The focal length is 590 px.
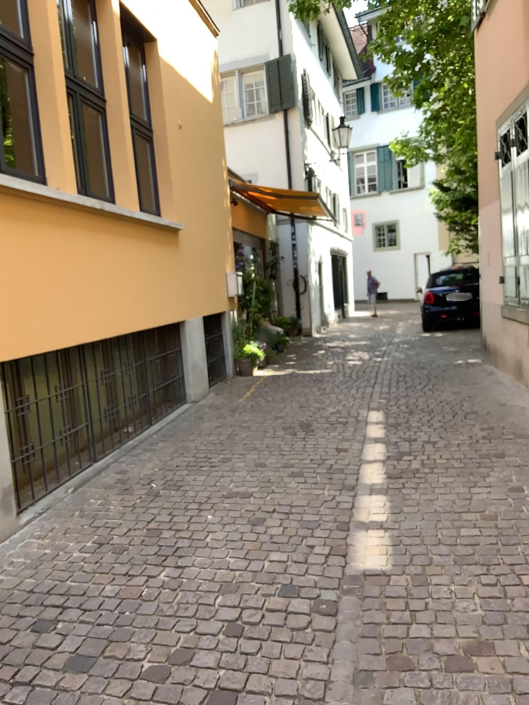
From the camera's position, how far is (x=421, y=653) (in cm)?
221

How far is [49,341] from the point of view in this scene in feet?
12.9

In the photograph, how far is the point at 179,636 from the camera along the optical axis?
239 centimetres

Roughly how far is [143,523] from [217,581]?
877 millimetres

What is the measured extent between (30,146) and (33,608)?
10.0ft

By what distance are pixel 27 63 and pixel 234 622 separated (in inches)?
155

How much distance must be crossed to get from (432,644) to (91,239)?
12.2 feet

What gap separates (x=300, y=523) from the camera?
3.42 metres

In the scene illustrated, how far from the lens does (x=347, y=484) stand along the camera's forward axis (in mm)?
3996

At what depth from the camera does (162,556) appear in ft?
10.1

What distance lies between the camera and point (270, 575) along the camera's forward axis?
2832 millimetres

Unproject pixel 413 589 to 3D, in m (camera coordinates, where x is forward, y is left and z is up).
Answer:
(2.63, -0.66, -1.06)

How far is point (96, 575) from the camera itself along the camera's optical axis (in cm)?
292

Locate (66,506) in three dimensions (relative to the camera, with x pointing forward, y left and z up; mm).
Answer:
(3826, 1292, -1013)

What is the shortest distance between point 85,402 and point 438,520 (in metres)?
2.84

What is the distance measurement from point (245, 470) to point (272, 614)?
1.90 m

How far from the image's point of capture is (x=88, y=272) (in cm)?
454

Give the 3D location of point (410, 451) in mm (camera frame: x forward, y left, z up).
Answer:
(4562, -1119, -782)
